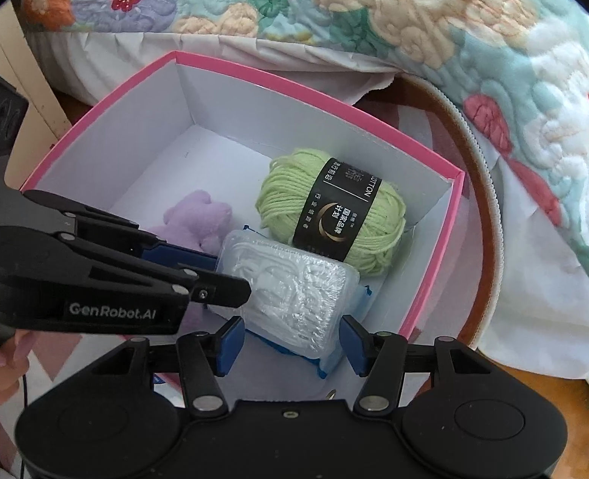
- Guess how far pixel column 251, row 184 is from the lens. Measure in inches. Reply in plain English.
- Pixel column 251, row 184 is at a depth of 11.0 in.
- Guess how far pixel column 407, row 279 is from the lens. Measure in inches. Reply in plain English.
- Pixel column 407, row 279 is at a depth of 6.9 in.
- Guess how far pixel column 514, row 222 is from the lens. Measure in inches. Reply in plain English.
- Pixel column 514, row 222 is at a depth of 6.2 in.
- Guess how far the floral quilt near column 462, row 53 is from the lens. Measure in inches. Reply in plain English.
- The floral quilt near column 462, row 53 is at a depth of 4.5 in.
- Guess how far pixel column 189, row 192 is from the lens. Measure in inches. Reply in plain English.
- Pixel column 189, row 192 is at a depth of 10.7 in.
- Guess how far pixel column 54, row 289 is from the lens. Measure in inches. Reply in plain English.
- Pixel column 54, row 289 is at a depth of 2.3 in.
